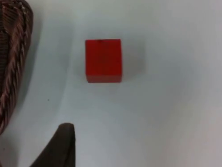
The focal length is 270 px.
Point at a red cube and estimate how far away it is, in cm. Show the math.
Position in the image: (103, 60)
Edges: (103, 39), (104, 83)
Size in pixels = sqrt((104 - 103)**2 + (83 - 39)**2) = 44 px
True size ~ 6.3 cm
Distance from the camera = focal length * true size / size in pixels = 270 * 6.3 / 44 = 38.7 cm
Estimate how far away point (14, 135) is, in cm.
38.1
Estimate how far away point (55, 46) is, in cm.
41.8
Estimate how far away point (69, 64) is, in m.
0.408
